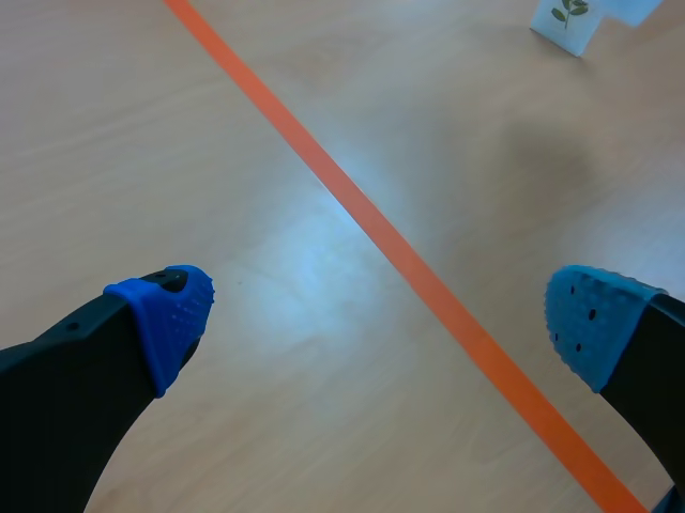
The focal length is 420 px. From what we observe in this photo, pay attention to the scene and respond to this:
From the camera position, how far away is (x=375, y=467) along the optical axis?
0.730 feet

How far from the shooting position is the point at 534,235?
0.295m

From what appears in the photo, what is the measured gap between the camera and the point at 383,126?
33.1 centimetres

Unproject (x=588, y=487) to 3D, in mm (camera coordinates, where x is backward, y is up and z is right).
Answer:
(-225, -121, 131)

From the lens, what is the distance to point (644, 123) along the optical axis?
354 mm

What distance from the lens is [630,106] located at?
36.2cm

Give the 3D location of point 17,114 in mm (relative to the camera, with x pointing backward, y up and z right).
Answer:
(-312, 113, -246)

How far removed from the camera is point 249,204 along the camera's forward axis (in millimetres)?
291

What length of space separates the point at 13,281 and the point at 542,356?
12.84 inches

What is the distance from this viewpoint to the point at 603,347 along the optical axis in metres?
0.090

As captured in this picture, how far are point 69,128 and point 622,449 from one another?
423 mm

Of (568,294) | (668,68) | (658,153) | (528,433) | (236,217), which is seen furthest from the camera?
(668,68)

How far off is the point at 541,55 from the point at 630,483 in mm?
353

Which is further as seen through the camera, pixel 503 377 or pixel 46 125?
pixel 46 125

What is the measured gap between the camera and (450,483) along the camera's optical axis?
221 millimetres

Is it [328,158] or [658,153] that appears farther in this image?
[658,153]

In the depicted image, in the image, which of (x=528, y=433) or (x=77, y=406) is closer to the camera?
(x=77, y=406)

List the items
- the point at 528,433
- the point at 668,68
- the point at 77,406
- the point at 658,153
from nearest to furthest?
the point at 77,406, the point at 528,433, the point at 658,153, the point at 668,68

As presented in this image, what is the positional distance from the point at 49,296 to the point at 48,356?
0.753 ft

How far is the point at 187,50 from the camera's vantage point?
0.356m

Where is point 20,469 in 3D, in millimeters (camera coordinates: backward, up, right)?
(-62, -30, -48)

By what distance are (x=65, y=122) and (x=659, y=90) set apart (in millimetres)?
499

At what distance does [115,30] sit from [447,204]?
323mm
